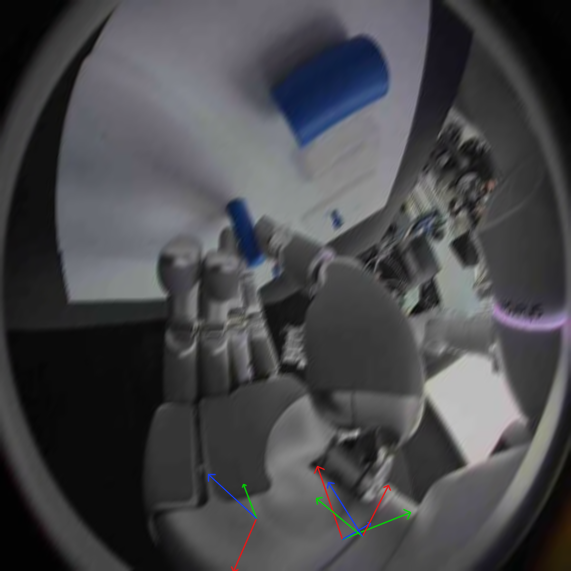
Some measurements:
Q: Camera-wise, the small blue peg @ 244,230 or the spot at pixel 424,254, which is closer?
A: The small blue peg @ 244,230
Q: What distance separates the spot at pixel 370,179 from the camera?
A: 17.7 centimeters
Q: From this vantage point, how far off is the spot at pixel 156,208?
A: 8.7 centimeters
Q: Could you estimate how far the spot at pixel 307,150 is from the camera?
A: 11.2 centimeters
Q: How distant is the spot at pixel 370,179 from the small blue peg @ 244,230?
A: 18.0 centimeters
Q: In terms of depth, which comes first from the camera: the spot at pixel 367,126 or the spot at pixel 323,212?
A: The spot at pixel 367,126
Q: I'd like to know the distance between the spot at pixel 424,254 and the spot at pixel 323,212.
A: 149.3 centimeters
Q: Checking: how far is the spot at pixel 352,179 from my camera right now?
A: 16.9 centimeters
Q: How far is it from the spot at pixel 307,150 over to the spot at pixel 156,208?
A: 12.2 centimeters
